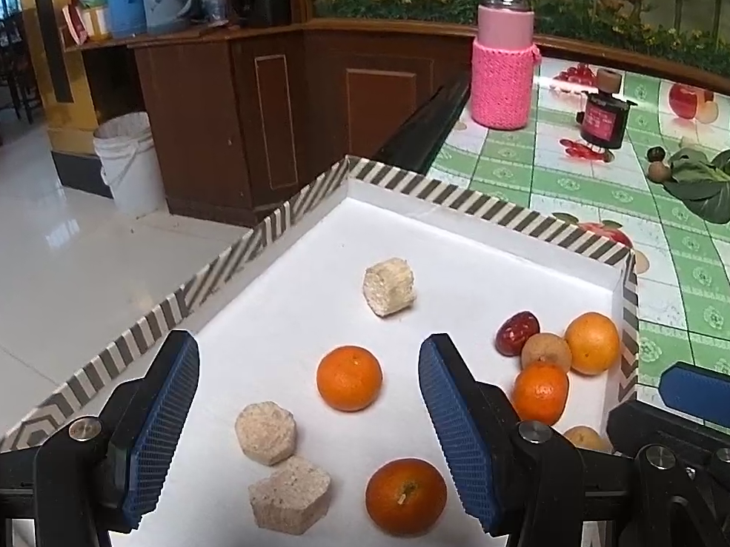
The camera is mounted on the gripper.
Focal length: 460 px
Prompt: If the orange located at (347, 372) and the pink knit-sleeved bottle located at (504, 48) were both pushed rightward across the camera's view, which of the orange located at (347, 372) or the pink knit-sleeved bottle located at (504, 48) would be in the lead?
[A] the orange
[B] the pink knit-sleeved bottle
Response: B

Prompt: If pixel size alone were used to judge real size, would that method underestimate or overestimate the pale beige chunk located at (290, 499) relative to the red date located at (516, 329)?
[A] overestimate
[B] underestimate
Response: A

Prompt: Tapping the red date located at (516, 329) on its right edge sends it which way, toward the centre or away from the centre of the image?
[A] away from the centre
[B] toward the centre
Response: B

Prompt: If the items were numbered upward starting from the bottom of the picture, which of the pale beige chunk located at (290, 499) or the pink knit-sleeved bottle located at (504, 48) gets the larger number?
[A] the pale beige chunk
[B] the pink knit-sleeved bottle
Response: B

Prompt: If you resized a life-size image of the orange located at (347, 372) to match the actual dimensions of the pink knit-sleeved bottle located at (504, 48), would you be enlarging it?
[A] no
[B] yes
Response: B

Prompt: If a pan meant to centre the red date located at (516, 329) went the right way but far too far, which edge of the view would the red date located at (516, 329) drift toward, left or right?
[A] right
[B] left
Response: B

